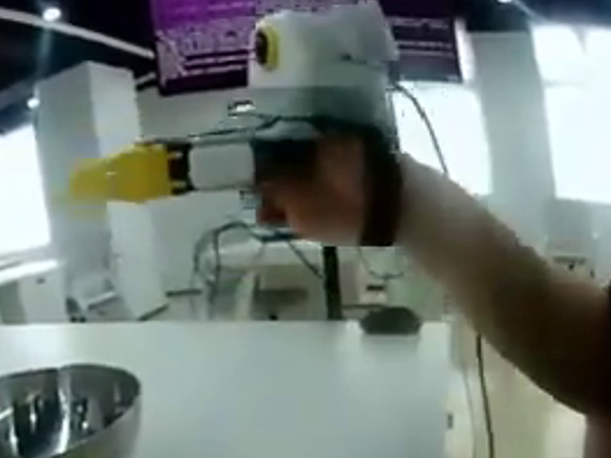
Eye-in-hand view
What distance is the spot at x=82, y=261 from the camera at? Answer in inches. Approx. 152.3 inches.
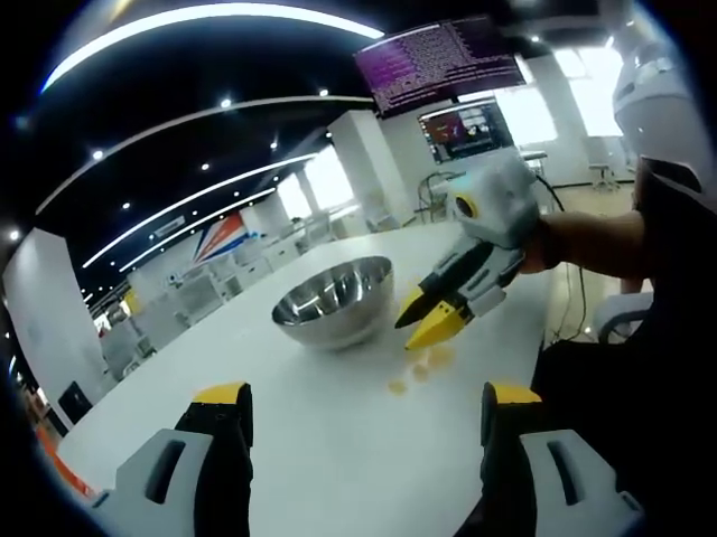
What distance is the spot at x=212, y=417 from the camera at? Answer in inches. Approx. 2.5 inches.
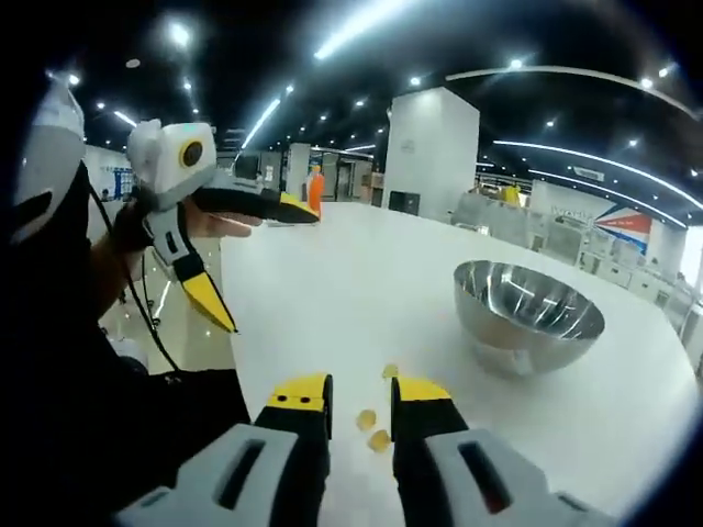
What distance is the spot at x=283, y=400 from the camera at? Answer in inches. Approx. 2.9 inches.
